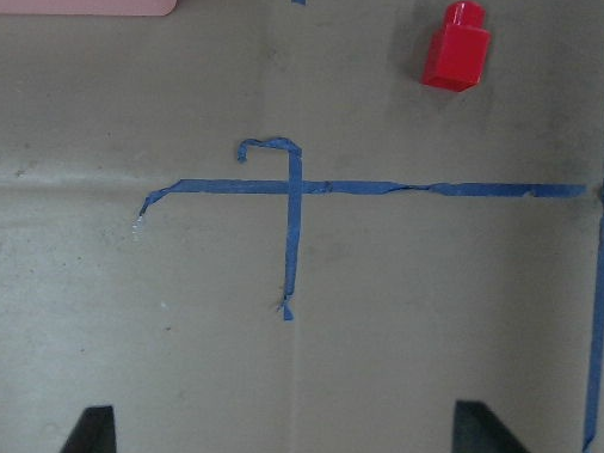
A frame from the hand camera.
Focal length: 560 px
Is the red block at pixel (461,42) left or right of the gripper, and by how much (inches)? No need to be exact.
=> 6 in to the right
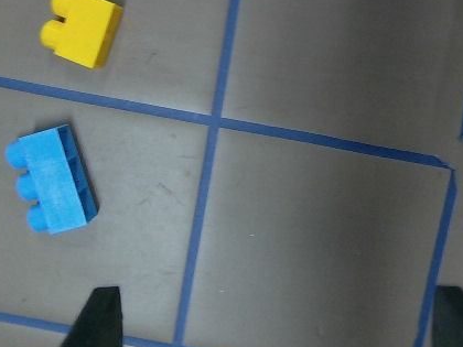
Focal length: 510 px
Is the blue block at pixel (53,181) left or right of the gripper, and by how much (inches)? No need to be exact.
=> 7 in to the left
